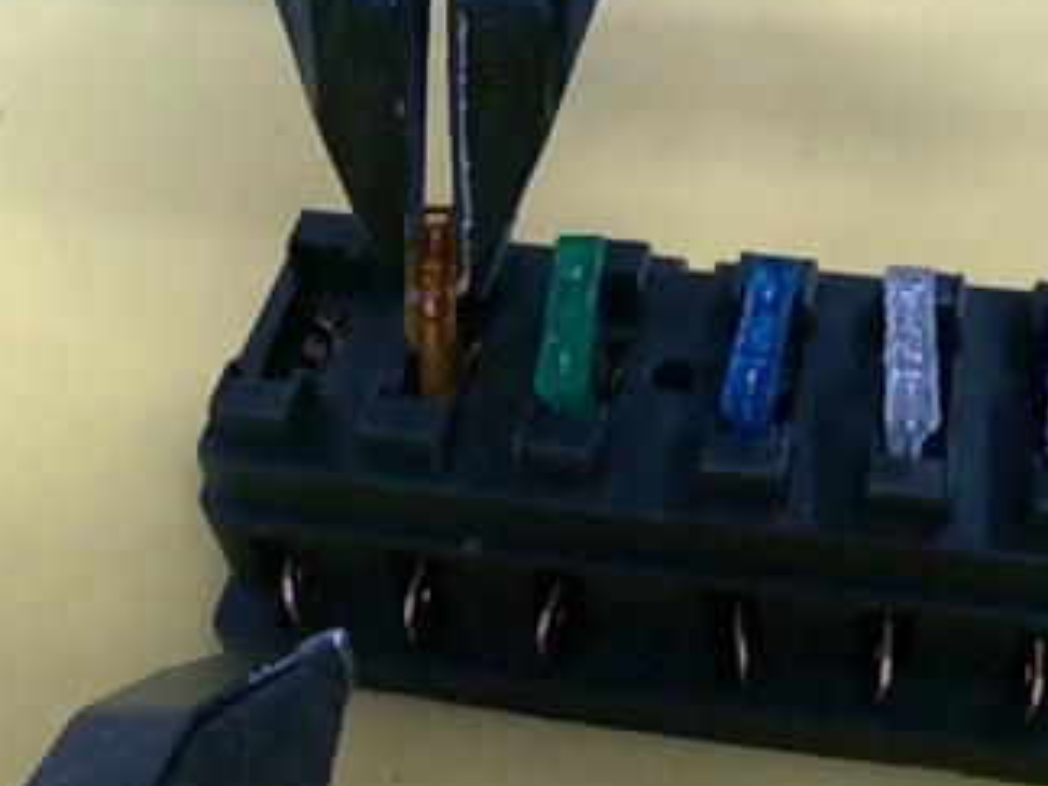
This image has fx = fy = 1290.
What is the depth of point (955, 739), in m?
0.129
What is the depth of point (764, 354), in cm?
12.4
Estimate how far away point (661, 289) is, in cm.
13.4
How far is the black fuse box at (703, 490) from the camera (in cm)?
13.5
